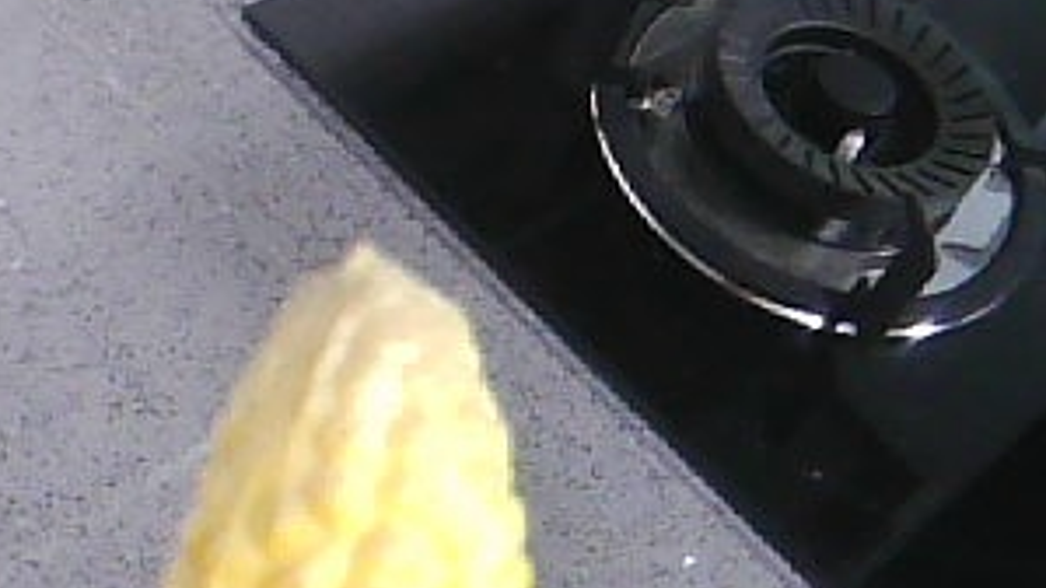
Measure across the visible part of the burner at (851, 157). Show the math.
Real size ≈ 16.9 cm
Edges: (598, 94), (1045, 206)
Size in pixels = sqrt((1045 - 598)^2 + (206 - 94)^2) = 461 px
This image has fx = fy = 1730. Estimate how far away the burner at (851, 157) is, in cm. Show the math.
Distance from the camera = focal length * real size / size in pixels = 1730 * 16.9 / 461 = 63.4 cm
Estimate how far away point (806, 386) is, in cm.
58.0
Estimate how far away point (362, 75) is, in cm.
61.0
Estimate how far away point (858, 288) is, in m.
0.591
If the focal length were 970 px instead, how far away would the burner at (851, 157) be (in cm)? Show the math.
Distance from the camera = focal length * real size / size in pixels = 970 * 16.9 / 461 = 35.6 cm
